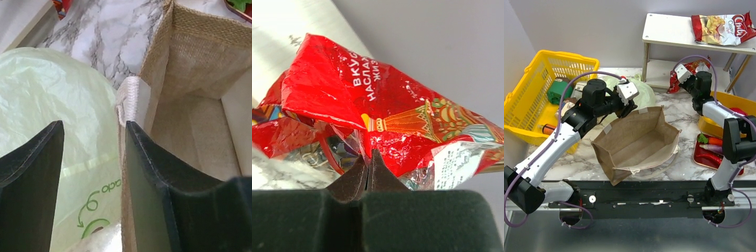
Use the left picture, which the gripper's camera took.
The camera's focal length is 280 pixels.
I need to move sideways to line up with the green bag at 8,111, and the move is 0.101 m left.
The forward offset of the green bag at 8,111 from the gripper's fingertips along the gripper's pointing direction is 0.108 m.
